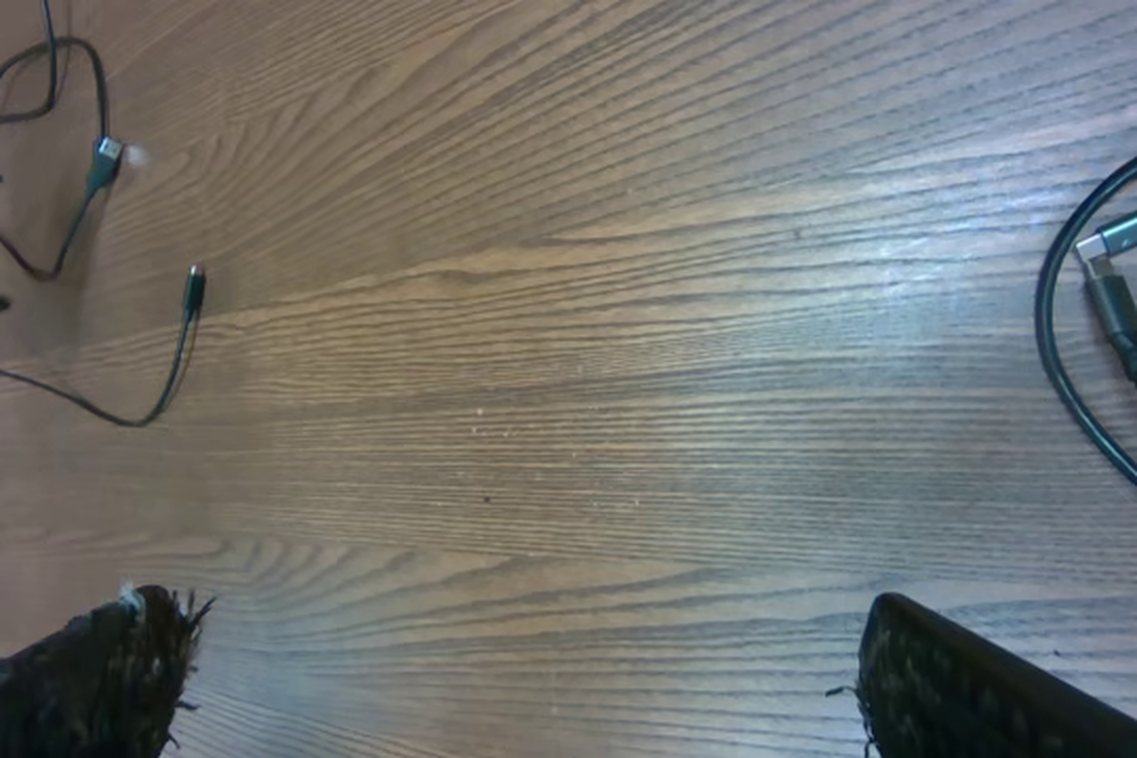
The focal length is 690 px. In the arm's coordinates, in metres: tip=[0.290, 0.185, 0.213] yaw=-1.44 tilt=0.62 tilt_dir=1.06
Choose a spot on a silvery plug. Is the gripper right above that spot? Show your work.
Silvery plug: at (1125, 232)
Going straight down, the gripper lands at: (797, 426)
Offset right in the image ≈ 0.102 m
Offset up in the image ≈ 0.073 m
Image right, in the arm's axes = (cos(yaw), sin(yaw)) = (cos(-1.44), sin(-1.44)) = (0.130, -0.991)
Image up, in the arm's axes = (-sin(yaw), cos(yaw)) = (0.991, 0.130)
Move = offset right × image right + offset up × image up = 0.102 × (0.130, -0.991) + 0.073 × (0.991, 0.130) = (0.086, -0.092) m
New position = tip + move = (0.290, 0.185) + (0.086, -0.092) = (0.376, 0.093) m
Length of the move = √(0.086² + (-0.092)²) = 0.126 m
Lined up (within 0.02 m)? 0.126 ≥ 0.02, so no
